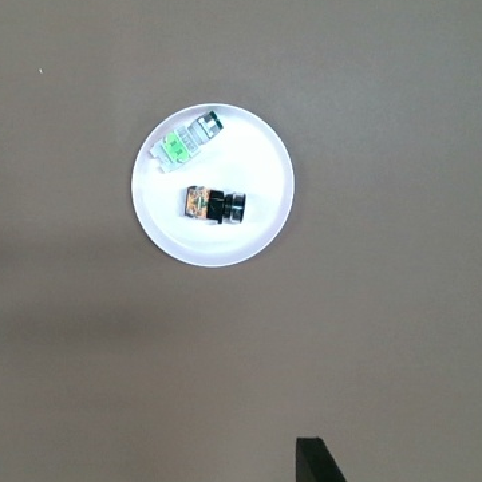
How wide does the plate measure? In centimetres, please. Around 18.4 centimeters across.
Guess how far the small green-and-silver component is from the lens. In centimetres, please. Roughly 57.4 centimeters from the viewpoint.
